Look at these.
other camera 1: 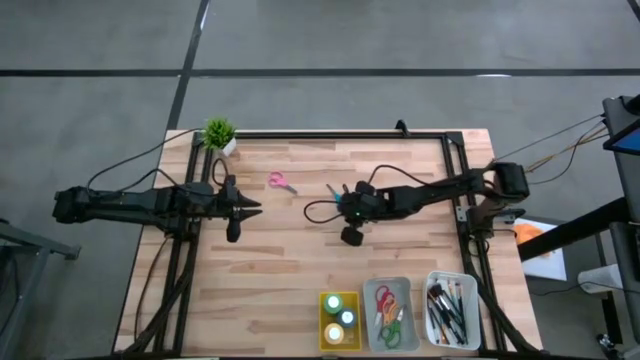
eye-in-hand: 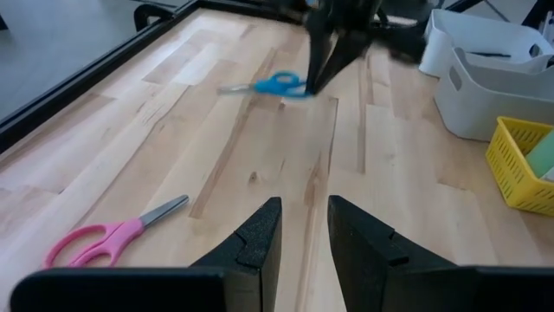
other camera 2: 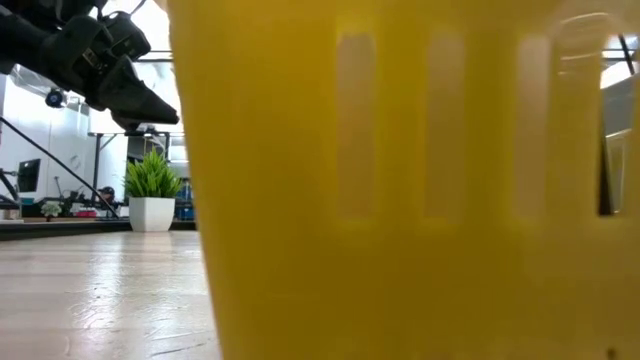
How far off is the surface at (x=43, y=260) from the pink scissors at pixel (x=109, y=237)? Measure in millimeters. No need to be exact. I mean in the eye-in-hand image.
52 mm
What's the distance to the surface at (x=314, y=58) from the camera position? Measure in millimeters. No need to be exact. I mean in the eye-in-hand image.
316 mm
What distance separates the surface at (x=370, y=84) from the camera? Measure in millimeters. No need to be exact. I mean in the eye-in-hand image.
499 mm
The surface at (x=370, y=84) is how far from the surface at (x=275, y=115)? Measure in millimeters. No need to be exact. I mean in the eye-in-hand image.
204 mm
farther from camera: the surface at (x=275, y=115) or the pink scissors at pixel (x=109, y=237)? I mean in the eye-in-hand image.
The surface at (x=275, y=115)
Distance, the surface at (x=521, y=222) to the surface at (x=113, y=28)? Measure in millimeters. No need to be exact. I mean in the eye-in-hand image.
3217 mm
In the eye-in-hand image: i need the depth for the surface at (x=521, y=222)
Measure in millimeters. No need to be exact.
308 mm
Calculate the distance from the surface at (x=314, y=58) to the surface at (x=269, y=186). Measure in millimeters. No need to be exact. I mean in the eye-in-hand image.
153 mm
